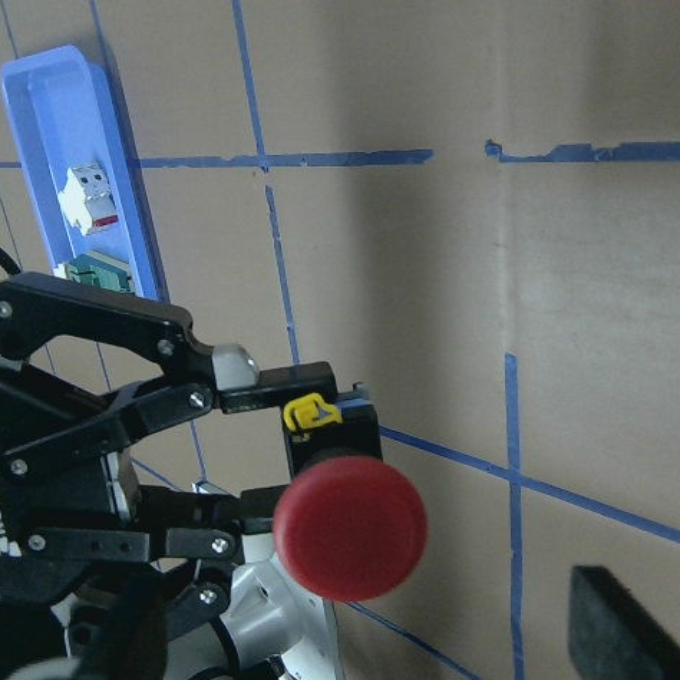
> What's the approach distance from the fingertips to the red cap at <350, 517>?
0.007 m ahead.
